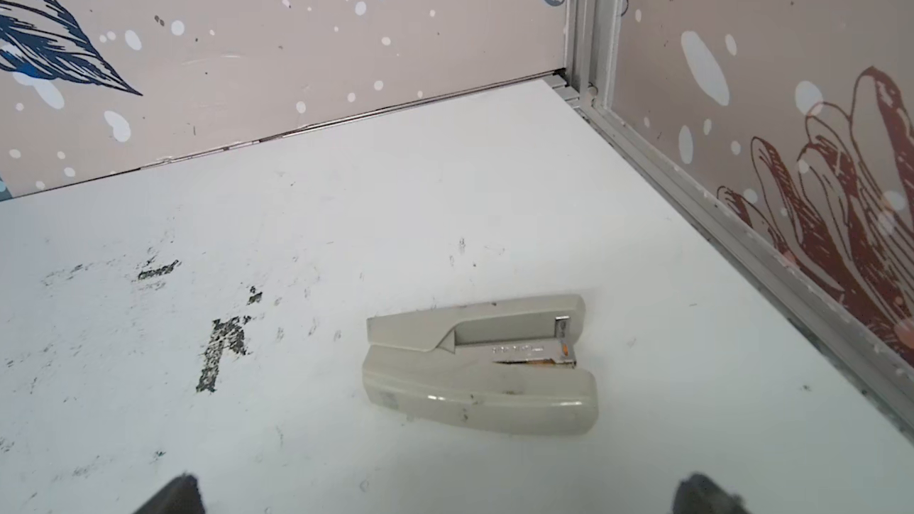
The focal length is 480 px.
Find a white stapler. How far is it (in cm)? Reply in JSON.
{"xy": [473, 366], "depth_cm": 20.4}
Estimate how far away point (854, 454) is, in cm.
18.8
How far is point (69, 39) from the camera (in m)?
0.399
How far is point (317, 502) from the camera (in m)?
0.196
